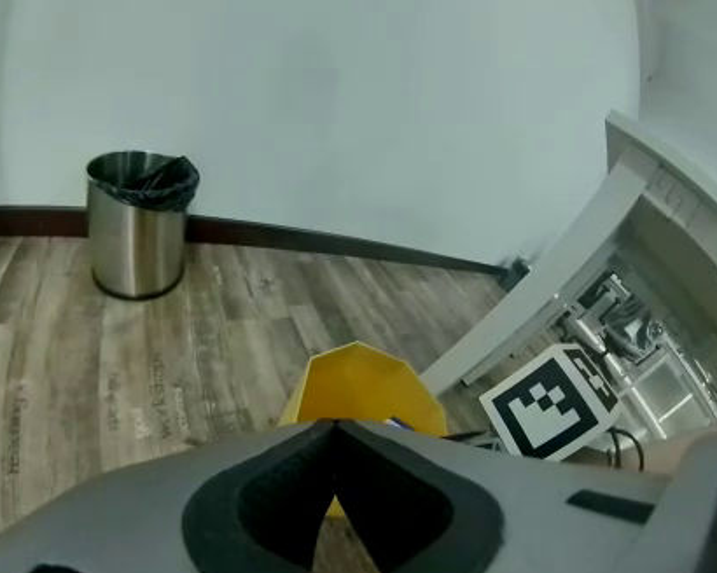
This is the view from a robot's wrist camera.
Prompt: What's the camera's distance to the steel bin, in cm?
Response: ~41.7 cm

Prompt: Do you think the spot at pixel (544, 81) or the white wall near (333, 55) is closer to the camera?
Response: The white wall near (333, 55)

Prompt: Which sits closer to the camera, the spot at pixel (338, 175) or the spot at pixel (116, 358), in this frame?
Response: The spot at pixel (116, 358)

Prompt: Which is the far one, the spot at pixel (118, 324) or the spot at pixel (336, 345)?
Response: The spot at pixel (336, 345)

